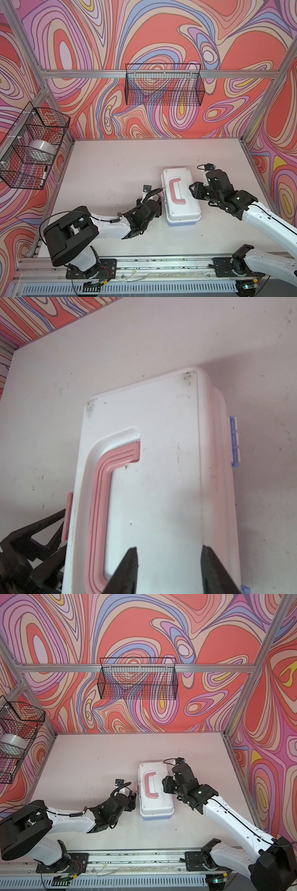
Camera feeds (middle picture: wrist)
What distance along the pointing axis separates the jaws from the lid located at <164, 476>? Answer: 5.6 centimeters
